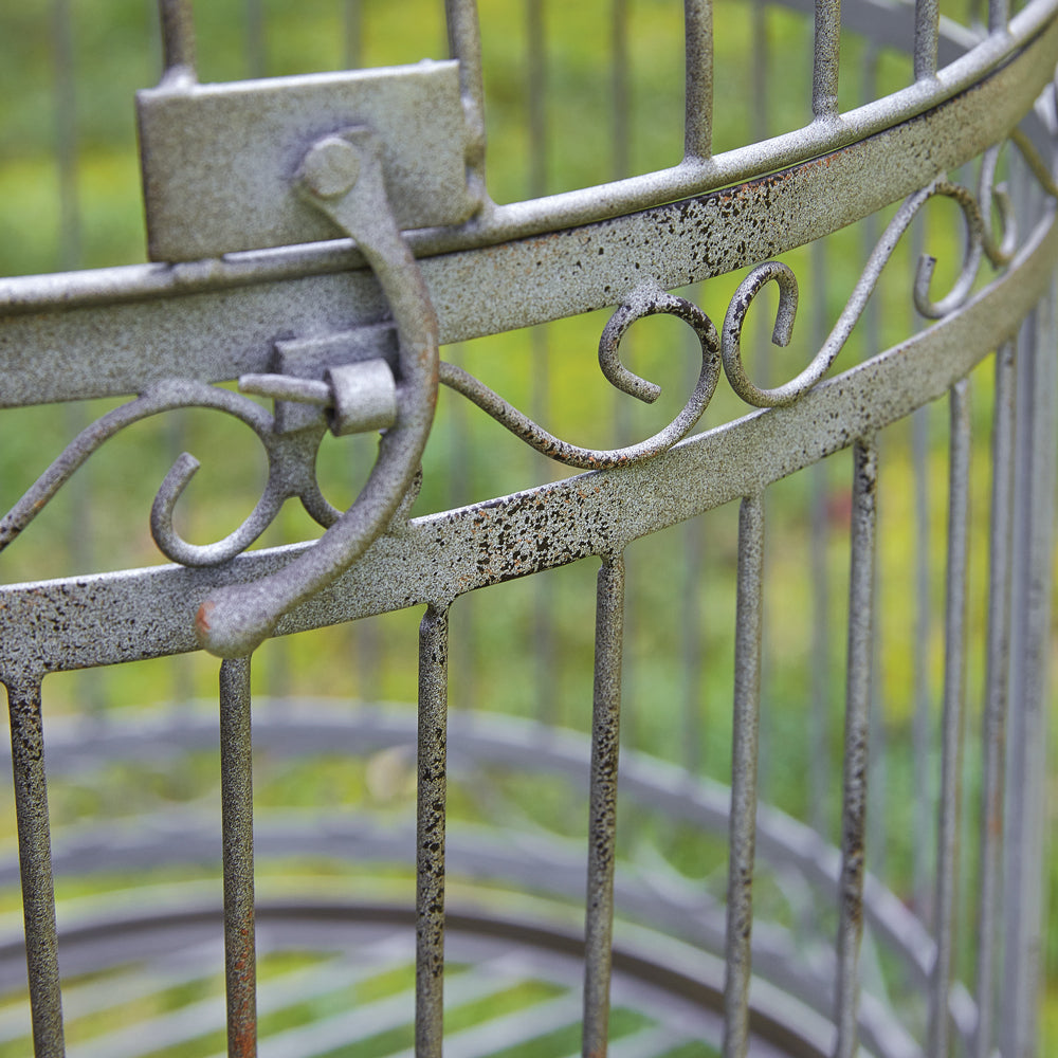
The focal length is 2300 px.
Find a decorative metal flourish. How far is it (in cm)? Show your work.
Location: (618, 379)
Edge pixels: (499, 423), (717, 349)
Size in the image = sqrt((717 - 499)^2 + (423 - 349)^2) = 230 px
Real size: about 4.3 cm
Depth = focal length * real size / size in the image = 2300 * 4.3 / 230 = 43.0 cm
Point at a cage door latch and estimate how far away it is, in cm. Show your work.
Location: (349, 397)
Edge pixels: (243, 655), (375, 134)
Size in the image = sqrt((375 - 243)^2 + (655 - 134)^2) = 537 px
Real size: about 9.2 cm
Depth = focal length * real size / size in the image = 2300 * 9.2 / 537 = 39.4 cm
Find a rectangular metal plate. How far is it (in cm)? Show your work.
Location: (267, 145)
Edge pixels: (143, 180), (463, 126)
Size in the image = sqrt((463 - 143)^2 + (180 - 126)^2) = 325 px
Real size: about 5.4 cm
Depth = focal length * real size / size in the image = 2300 * 5.4 / 325 = 38.2 cm
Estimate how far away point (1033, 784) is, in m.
0.60
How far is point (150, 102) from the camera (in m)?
0.37
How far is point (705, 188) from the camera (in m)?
0.43
